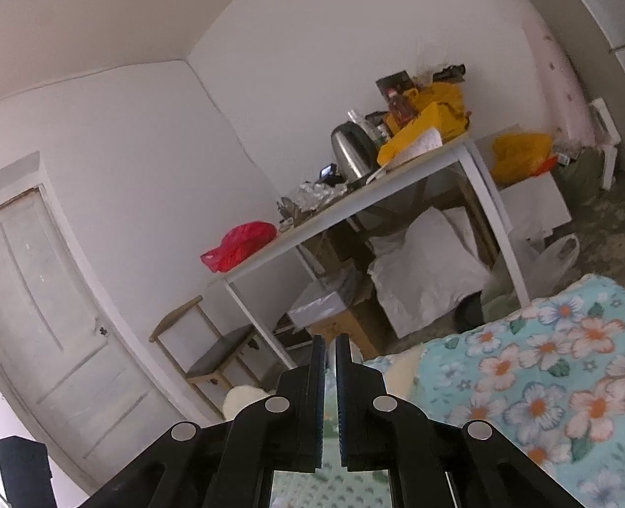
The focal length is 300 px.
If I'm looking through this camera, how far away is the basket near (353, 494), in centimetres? 18.6
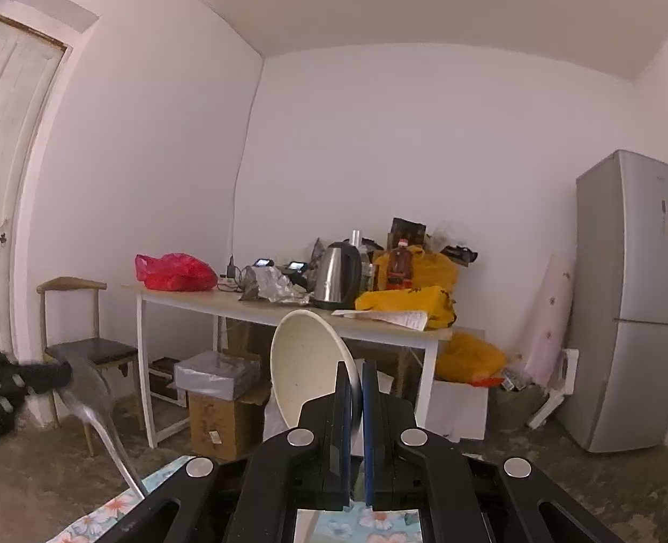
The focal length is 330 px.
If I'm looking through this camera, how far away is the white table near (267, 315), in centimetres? 90.6
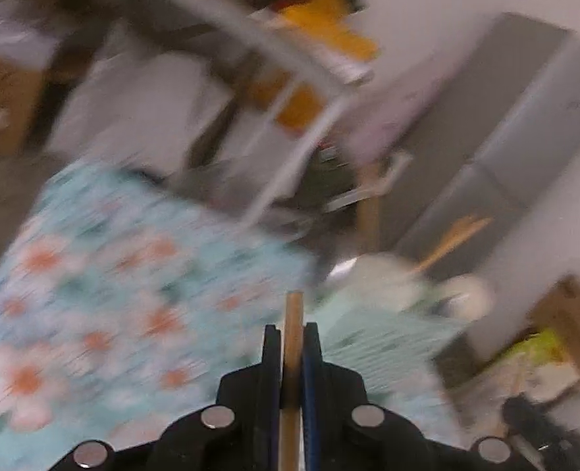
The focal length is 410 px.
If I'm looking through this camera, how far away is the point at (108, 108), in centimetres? 118.4
